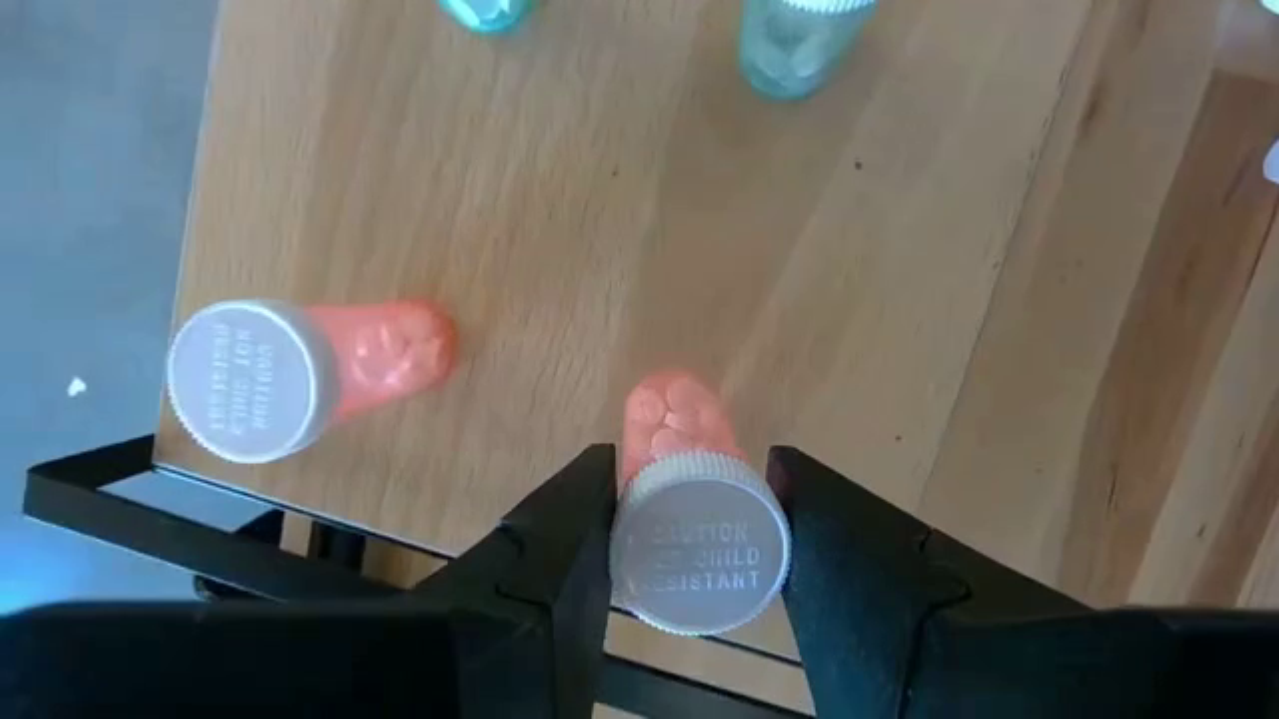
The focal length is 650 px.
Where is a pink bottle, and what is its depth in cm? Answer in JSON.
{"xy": [282, 368], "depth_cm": 10.2}
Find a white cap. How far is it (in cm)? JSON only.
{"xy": [700, 548], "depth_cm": 8.9}
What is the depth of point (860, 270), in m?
0.148
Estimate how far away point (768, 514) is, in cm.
8.8
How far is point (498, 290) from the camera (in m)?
0.157
